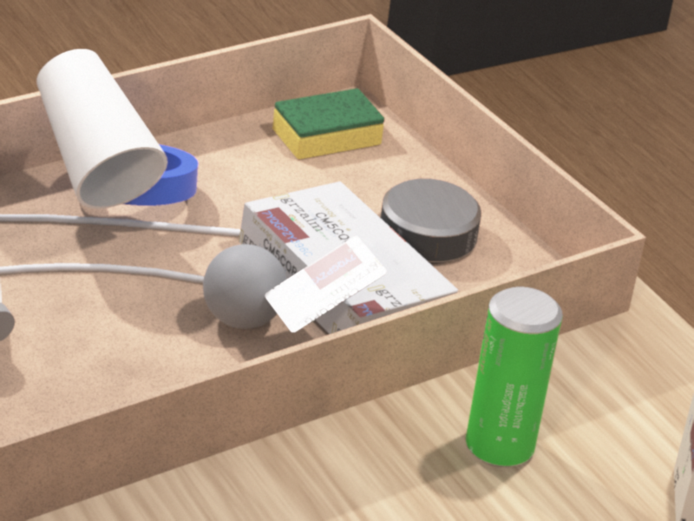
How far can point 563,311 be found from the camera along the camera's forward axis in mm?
1656

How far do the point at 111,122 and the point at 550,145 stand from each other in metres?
1.700

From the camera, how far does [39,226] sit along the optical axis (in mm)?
1714

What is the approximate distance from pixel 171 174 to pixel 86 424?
0.355m

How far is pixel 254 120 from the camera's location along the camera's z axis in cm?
188.6

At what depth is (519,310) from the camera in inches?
57.67

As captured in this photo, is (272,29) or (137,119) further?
(272,29)

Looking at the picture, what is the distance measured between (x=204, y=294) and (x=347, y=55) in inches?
15.74

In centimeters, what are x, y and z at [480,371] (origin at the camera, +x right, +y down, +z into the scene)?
(9.7, 8.1, 149.7)

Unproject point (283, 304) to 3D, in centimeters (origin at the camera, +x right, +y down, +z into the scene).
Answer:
(-4.9, 3.4, 157.6)

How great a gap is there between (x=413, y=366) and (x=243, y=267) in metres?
0.152

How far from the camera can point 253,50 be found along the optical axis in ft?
6.091

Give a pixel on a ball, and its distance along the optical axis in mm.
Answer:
(242, 286), 1586 mm

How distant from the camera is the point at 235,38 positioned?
342.6cm

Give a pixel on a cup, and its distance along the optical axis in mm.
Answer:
[98,131], 1630 mm

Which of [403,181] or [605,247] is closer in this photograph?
[605,247]

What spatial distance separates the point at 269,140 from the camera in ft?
6.104

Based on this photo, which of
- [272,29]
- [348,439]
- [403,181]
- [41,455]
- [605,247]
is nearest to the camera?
[41,455]

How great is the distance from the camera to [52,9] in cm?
344.3
